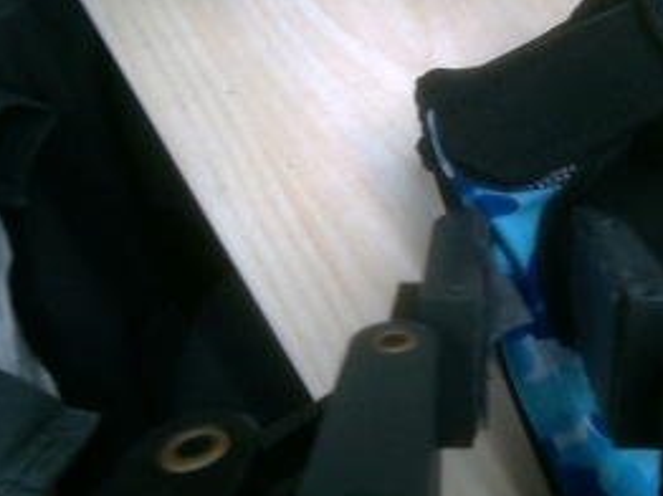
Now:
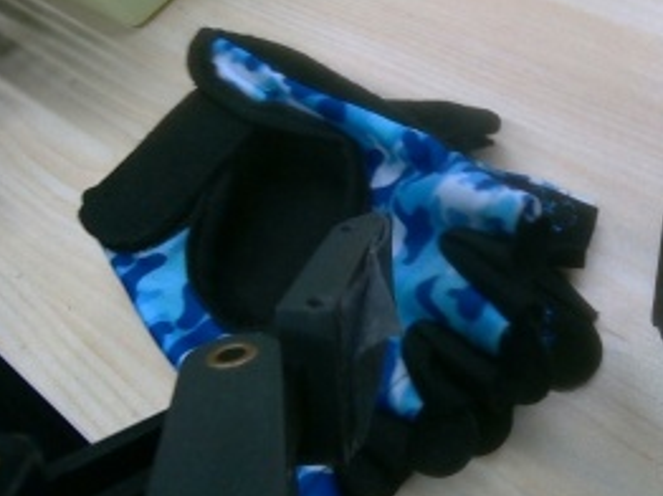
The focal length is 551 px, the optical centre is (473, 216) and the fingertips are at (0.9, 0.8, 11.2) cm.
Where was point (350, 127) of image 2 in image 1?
out of view
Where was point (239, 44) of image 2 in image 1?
out of view
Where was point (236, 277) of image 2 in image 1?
[573, 266]
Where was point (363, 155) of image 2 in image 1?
out of view
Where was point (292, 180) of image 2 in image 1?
out of view
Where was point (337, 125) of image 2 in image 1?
out of view
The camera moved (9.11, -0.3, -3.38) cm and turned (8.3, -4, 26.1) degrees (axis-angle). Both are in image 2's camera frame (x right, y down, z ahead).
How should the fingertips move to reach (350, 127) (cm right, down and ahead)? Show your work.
Same point in image 1: out of view, so can't triangulate
Depth by eye ≈ 13.7 cm
Right of the camera = (x - centre x) * depth / focal length = (350 - 473) * 13.7 / 551 = -3.1 cm
Down from the camera = (y - centre y) * depth / focal length = (127 - 216) * 13.7 / 551 = -2.2 cm
From the fingertips = (right, down, depth) - fingertips = (-3.1, -2.2, 13.7) - (0.9, 0.8, 11.2) = (-4.0, -3.0, 2.5) cm
Is that point where the fingertips would close? no
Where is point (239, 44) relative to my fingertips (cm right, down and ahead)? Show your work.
Same point in image 1: out of view, so can't triangulate
Depth by eye ≈ 14.4 cm
Right of the camera = (x - centre x) * depth / focal length = (239 - 473) * 14.4 / 551 = -6.1 cm
Down from the camera = (y - centre y) * depth / focal length = (44 - 216) * 14.4 / 551 = -4.5 cm
From the fingertips = (right, down, depth) - fingertips = (-6.1, -4.5, 14.4) - (0.9, 0.8, 11.2) = (-7.0, -5.3, 3.2) cm
Is that point where the fingertips would close? no
